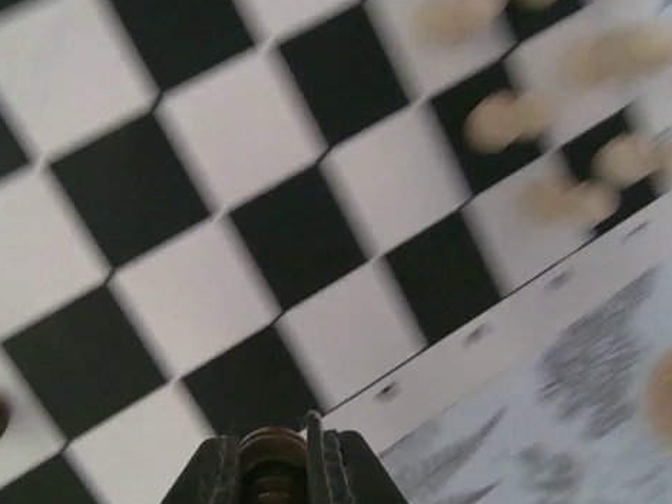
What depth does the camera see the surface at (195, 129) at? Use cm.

17.7 cm

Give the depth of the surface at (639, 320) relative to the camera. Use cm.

24.3 cm

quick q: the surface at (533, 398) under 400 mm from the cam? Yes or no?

yes

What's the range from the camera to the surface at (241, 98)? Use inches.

7.1 in

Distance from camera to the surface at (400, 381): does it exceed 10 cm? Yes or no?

yes

